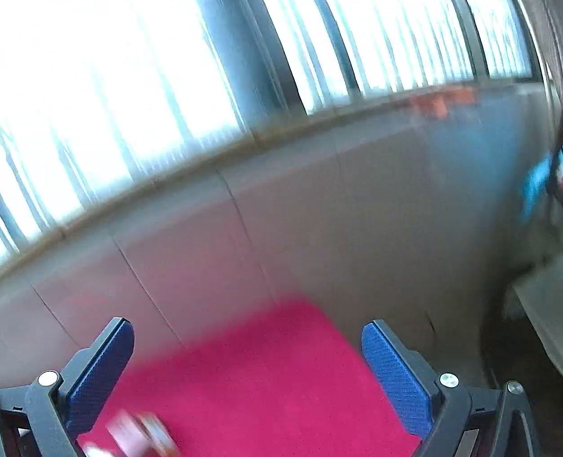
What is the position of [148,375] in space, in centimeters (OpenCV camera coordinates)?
(-24.2, 27.4, 41.8)

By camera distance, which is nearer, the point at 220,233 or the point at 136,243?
the point at 136,243

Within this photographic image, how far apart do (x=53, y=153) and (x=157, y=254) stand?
0.38 m

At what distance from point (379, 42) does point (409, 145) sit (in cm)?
32.6

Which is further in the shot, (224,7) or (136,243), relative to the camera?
(224,7)

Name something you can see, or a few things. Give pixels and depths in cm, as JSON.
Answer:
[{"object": "tiled wall", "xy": [296, 222], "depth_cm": 51.1}]

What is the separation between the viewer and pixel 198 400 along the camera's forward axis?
358 mm

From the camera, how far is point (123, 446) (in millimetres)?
264

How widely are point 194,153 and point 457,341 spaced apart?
1.23 m

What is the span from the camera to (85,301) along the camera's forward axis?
389 mm

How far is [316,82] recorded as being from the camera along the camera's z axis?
593mm

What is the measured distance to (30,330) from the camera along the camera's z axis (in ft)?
1.15

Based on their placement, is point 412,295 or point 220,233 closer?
point 220,233

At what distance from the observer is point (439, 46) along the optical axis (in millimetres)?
671

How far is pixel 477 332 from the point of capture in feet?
3.13

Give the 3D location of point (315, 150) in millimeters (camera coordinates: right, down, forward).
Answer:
(65, -146, 504)

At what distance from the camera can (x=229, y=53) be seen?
511 mm

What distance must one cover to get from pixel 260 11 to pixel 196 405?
0.78 meters
